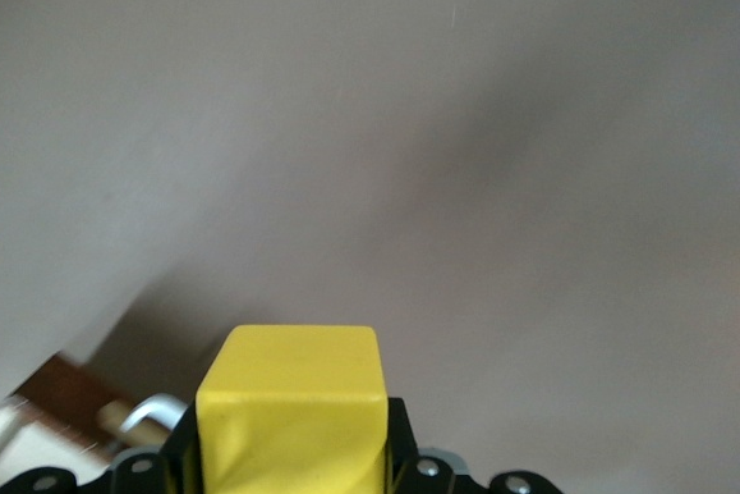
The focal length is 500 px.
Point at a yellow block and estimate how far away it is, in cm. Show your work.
Pixel: (293, 397)
Edges: (201, 438), (385, 438)
Apparent size = 385 - 201 = 184 px
Real size ≈ 4.8 cm
Depth = focal length * real size / apparent size = 500 * 4.8 / 184 = 13.0 cm
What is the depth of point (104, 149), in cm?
48.4
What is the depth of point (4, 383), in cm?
53.7
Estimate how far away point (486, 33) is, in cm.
47.5
